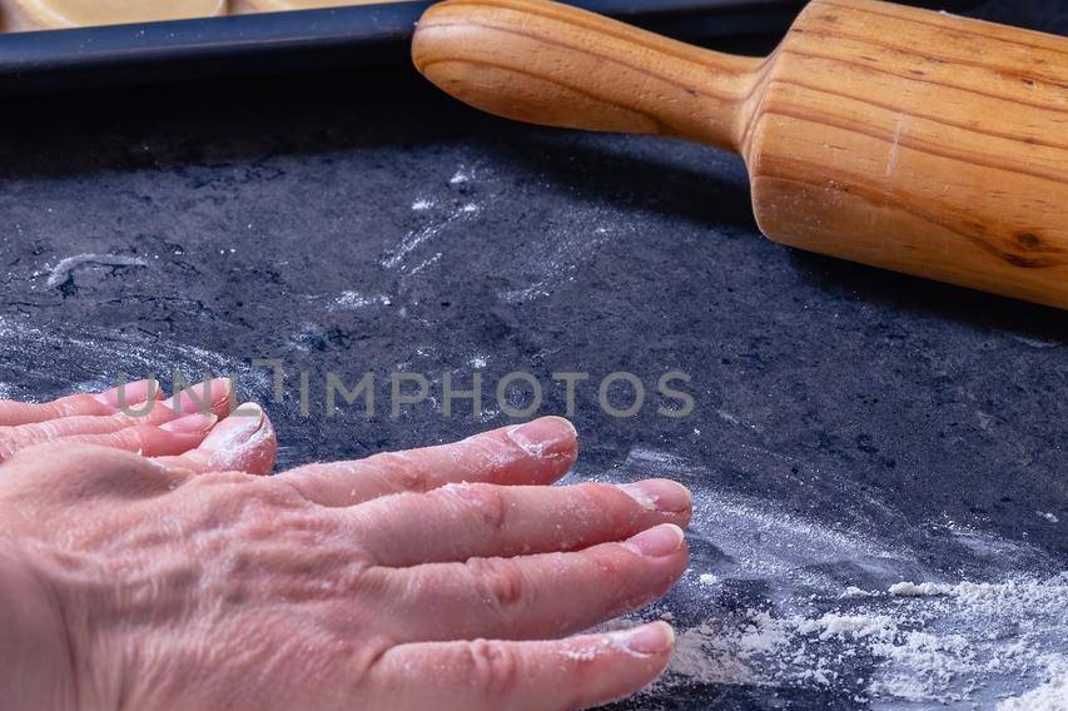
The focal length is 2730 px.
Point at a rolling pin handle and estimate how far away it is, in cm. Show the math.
Position in the image: (577, 71)
Edge pixels: (417, 35), (746, 104)
Size in the image = √((746 - 417)² + (104 - 35)²) = 336 px
Physical size ≈ 11.2 cm
Depth = focal length · physical size / size in the image = 2730 · 11.2 / 336 = 91.0 cm
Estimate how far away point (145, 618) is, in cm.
64.2
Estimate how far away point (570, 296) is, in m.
0.891
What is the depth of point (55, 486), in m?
0.666
